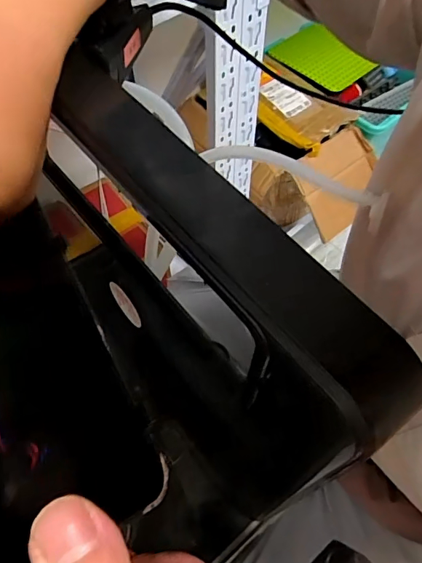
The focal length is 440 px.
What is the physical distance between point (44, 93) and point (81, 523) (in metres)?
0.16

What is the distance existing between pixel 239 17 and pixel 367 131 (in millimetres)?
637

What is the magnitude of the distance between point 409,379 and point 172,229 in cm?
9.3

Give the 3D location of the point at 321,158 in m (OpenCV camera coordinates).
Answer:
(0.265, -0.295, 1.060)

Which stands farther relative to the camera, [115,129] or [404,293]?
[404,293]

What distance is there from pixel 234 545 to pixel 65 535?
0.913 ft

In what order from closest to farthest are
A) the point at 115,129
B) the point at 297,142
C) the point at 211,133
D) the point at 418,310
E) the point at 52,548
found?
the point at 52,548 → the point at 115,129 → the point at 418,310 → the point at 211,133 → the point at 297,142

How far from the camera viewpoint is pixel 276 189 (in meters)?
1.11

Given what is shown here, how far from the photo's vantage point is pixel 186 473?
38.4 cm

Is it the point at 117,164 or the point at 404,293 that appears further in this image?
the point at 404,293

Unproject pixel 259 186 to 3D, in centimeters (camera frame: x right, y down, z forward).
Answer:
(11.6, -22.7, 105.4)

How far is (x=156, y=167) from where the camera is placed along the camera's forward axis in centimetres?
17.3

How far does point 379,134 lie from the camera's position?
111.7 centimetres

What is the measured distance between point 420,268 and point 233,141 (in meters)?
0.56

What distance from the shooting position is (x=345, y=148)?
1076 mm

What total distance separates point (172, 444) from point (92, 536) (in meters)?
0.28

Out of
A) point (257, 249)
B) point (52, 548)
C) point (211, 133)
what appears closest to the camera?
point (52, 548)

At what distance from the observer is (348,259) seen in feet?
1.16

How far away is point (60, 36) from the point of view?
0.598 feet

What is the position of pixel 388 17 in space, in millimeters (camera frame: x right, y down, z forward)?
(111, -164, 274)

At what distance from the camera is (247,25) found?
2.014ft

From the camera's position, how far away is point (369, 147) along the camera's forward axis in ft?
3.61

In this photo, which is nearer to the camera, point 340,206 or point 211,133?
point 211,133
